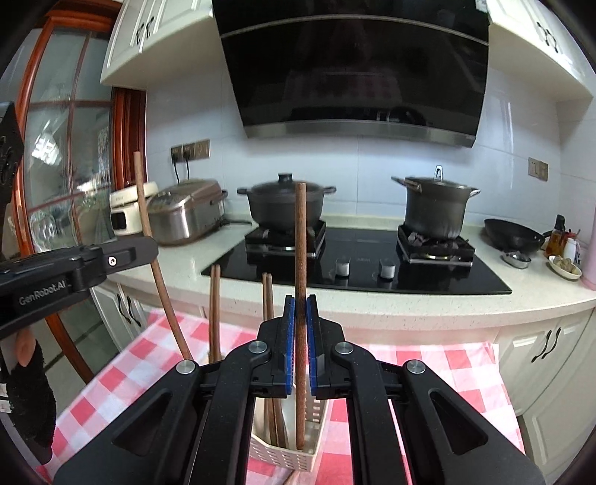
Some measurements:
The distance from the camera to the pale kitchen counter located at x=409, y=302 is 41.0 cm.
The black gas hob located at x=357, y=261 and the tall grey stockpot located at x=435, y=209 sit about 25.6 cm from each other.
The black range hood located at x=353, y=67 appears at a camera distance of 55.2 cm.
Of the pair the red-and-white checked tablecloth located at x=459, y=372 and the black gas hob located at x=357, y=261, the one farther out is the black gas hob.
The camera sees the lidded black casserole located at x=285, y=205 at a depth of 60.0 cm.
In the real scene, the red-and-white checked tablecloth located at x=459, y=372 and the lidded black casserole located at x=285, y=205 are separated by 57.1 cm, point to point.
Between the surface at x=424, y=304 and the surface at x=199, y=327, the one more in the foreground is the surface at x=424, y=304.
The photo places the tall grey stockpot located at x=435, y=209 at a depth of 52.4 cm.
